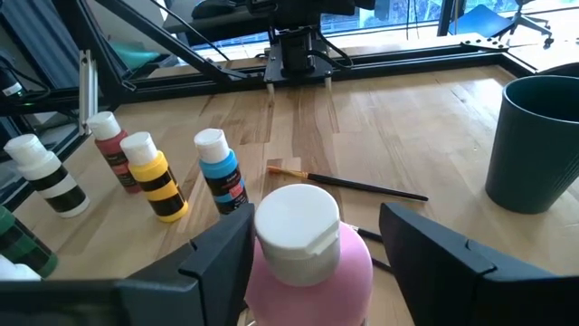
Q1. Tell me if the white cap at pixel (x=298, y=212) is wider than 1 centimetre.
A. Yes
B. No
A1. A.

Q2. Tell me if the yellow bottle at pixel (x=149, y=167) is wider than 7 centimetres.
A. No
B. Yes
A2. A.

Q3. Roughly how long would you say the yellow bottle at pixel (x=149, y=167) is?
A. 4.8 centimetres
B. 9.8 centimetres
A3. B.

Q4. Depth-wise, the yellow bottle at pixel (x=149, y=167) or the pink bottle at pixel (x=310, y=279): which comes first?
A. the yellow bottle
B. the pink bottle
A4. B.

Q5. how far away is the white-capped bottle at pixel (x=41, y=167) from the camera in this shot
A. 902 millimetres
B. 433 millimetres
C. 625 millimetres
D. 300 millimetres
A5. D.

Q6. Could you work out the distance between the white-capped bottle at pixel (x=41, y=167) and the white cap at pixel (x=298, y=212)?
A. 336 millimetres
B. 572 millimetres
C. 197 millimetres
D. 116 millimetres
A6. A.

